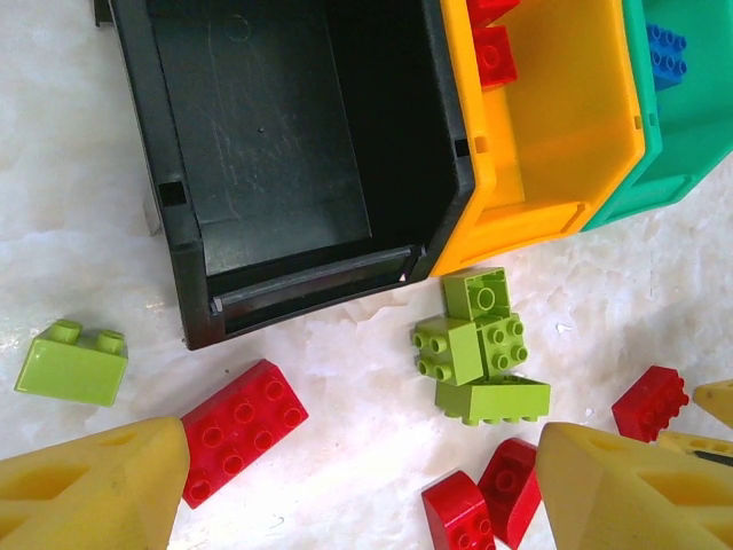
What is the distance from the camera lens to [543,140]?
0.926 ft

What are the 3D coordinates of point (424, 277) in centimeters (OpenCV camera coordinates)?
(3.3, -0.1, 23.1)

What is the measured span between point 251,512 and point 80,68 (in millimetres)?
218

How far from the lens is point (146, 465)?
7.7cm

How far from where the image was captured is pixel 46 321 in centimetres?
18.4

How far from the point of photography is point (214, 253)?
0.21 metres

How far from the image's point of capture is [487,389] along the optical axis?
25.3cm

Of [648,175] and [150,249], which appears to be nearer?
[150,249]

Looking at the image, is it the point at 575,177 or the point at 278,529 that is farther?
the point at 575,177

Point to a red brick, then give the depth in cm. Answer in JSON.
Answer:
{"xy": [241, 431], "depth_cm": 20.2}

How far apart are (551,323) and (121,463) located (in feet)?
1.01

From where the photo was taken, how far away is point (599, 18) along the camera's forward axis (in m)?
0.23

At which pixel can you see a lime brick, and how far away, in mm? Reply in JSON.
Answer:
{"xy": [71, 366], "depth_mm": 161}

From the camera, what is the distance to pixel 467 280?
25.8 cm

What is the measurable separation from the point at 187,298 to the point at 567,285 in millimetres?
274

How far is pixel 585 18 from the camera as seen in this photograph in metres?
0.24

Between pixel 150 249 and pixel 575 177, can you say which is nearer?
pixel 150 249

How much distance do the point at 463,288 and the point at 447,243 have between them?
5.3cm

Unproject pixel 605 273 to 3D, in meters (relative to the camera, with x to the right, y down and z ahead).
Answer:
(0.192, -0.004, 0.349)
